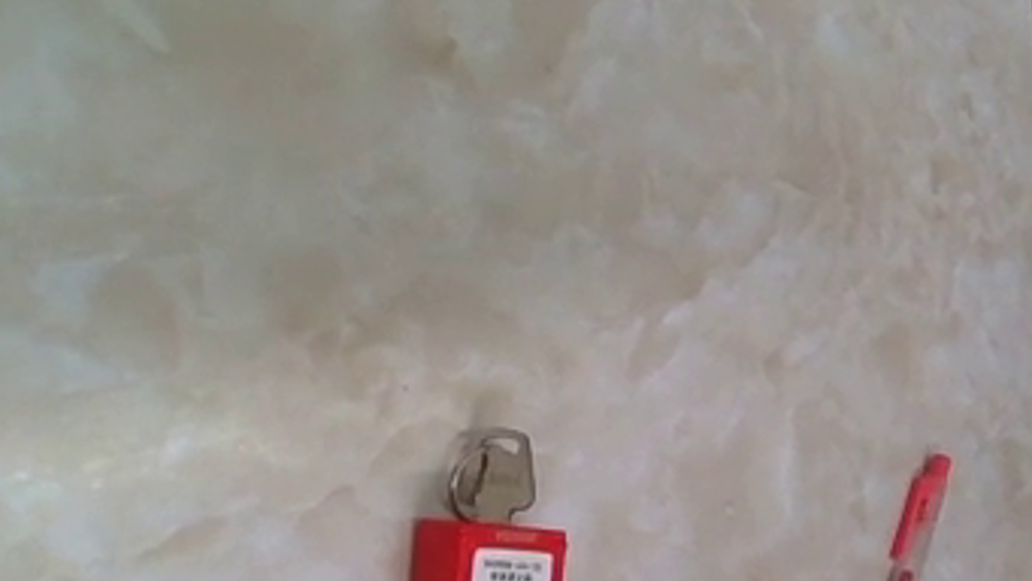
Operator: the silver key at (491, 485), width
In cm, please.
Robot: 2.4 centimetres
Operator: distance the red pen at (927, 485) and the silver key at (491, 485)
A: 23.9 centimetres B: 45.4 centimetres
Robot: A
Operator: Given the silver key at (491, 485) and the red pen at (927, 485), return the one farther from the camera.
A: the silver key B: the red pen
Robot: B
